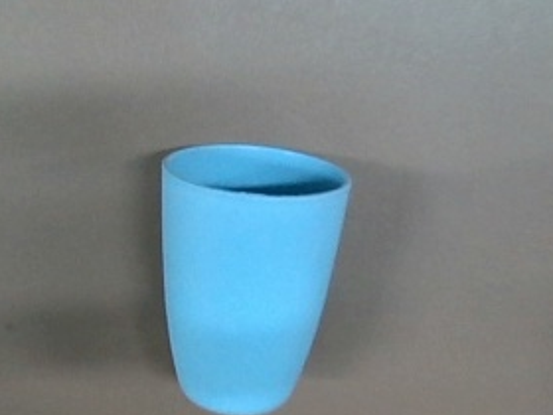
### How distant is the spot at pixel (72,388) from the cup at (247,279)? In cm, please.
Best guess: 14 centimeters.

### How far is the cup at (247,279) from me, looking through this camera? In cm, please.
The camera is 30 centimeters from the cup at (247,279).

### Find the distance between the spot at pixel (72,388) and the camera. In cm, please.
Its depth is about 37 centimeters.

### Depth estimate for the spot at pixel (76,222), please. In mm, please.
Close to 355 millimeters.

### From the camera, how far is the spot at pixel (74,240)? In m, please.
Around 0.36 meters.

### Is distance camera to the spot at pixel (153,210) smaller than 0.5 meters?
yes

